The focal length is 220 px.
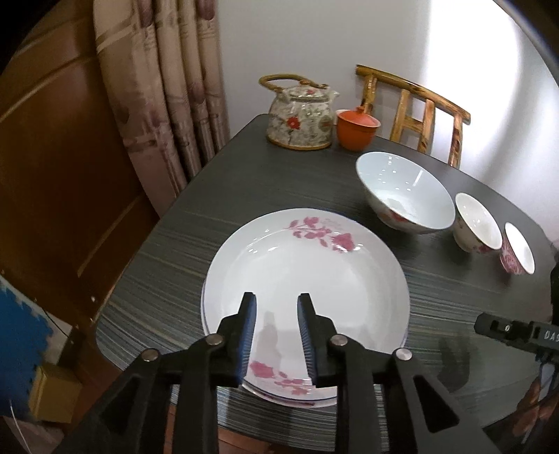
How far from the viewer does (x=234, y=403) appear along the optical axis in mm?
138

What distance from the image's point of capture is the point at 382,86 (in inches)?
18.44

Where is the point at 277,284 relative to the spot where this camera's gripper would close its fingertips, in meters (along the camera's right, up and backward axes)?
(0.002, -0.005, -0.063)

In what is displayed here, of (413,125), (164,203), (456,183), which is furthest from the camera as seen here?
(164,203)

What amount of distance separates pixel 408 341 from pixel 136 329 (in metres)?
0.276

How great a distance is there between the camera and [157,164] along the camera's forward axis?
60.9 centimetres

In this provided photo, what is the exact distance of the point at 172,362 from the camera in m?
0.065

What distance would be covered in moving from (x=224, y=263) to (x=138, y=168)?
69.7 centimetres

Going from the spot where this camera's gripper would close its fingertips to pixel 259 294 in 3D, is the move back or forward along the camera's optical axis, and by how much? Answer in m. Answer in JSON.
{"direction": "forward", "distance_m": 0.053}

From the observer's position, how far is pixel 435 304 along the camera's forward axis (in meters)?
0.193

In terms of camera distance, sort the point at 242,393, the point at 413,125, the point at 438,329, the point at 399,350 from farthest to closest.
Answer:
1. the point at 413,125
2. the point at 438,329
3. the point at 242,393
4. the point at 399,350

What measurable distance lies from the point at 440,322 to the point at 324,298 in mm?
150

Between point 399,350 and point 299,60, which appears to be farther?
point 299,60

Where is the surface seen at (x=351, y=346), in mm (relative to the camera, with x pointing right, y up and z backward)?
(28, -39, -70)

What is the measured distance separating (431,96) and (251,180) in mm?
619

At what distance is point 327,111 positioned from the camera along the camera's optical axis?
1.073ft

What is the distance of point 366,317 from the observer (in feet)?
0.565

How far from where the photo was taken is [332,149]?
1.249 ft

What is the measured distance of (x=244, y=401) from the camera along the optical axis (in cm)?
14.0

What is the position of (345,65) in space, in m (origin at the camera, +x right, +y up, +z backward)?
(0.217, 0.546, -0.471)

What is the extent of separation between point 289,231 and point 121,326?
0.206m

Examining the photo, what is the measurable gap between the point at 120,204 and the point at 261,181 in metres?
0.662

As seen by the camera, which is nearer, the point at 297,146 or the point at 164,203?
the point at 297,146

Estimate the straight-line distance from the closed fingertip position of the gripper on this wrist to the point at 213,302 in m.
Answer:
0.056

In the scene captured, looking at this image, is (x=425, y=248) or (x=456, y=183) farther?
(x=456, y=183)

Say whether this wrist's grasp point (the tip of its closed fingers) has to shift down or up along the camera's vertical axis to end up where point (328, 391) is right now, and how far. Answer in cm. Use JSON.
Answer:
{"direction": "down", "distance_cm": 6.9}

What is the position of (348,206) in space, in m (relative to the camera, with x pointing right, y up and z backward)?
(0.100, 0.047, -0.282)
